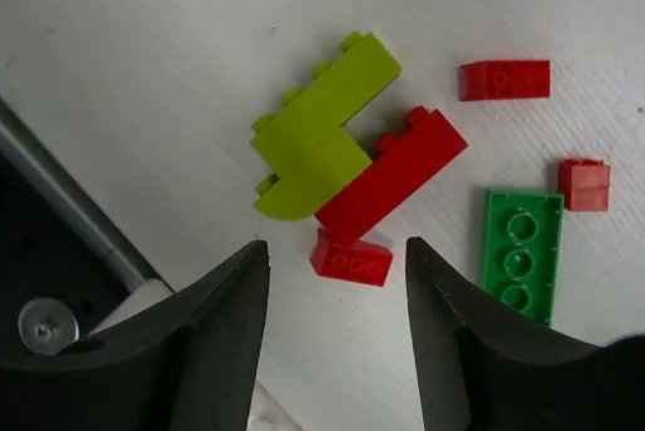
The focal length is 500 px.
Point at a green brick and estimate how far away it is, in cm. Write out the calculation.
Position in the image: (524, 219)
Edges: (482, 252), (557, 259)
Apparent span = √((557 - 482)² + (259 - 252)²) = 75 px
True span ≈ 3.2 cm
Depth = focal length × true span / apparent span = 500 × 3.2 / 75 = 21.3 cm
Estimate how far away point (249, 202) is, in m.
0.228
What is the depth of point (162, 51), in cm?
22.0
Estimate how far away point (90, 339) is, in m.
0.079
